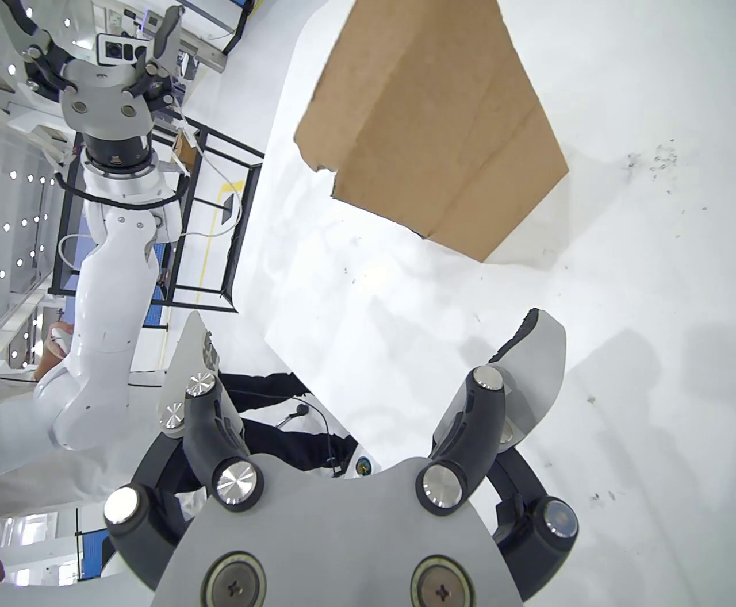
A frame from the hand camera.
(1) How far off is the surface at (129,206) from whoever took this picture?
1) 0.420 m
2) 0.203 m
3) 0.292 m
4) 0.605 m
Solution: 3)
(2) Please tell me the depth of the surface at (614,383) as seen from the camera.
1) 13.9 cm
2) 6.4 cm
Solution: 1)
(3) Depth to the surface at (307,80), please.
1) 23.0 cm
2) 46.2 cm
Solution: 2)
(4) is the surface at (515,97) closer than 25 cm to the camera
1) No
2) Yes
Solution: 2)
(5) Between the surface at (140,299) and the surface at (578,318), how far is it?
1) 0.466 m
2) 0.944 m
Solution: 1)
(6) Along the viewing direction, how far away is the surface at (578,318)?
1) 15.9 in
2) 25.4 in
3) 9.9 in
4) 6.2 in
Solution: 4)
